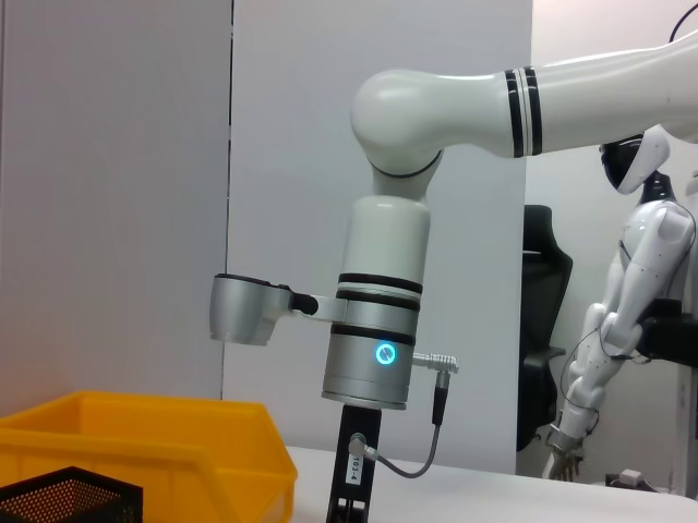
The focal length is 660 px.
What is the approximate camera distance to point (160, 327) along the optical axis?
0.78 m

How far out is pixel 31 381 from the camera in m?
0.58

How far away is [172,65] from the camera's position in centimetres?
78.4

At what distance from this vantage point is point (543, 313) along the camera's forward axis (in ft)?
8.04

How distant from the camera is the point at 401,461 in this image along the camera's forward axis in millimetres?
840

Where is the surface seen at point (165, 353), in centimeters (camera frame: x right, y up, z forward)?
(-21.0, -10.7, 79.2)

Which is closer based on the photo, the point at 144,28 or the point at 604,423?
the point at 144,28

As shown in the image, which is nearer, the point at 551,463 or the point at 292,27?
the point at 292,27

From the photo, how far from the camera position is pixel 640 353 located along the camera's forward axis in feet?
6.29

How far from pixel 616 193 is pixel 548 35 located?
646 mm

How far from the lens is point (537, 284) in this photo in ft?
8.08

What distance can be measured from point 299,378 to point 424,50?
1.528 feet

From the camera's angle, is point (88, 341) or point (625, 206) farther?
point (625, 206)

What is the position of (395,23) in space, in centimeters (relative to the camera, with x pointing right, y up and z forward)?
(7.0, 31.3, 86.8)

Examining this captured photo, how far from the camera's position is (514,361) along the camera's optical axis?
2.777ft

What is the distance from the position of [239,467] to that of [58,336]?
0.20m

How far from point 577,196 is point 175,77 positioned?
2.11 m
